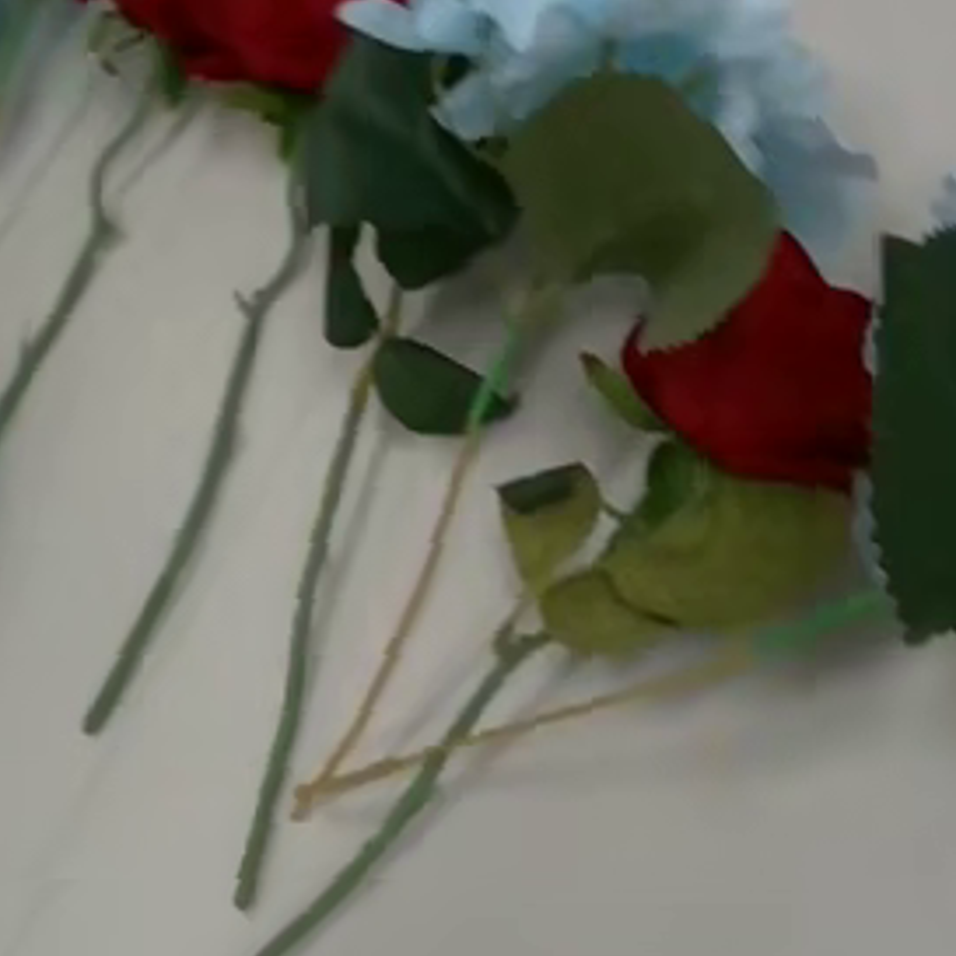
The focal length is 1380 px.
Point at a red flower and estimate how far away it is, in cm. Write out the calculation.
Location: (765, 362)
Endpoints: (700, 453), (858, 295)
Apparent span = √((858 - 700)² + (453 - 295)²) = 223 px
Physical span ≈ 6.2 cm
Depth = focal length · physical span / apparent span = 1380 · 6.2 / 223 = 38.4 cm
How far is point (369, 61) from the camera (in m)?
0.43
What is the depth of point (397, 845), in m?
0.42
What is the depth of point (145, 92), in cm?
58.4
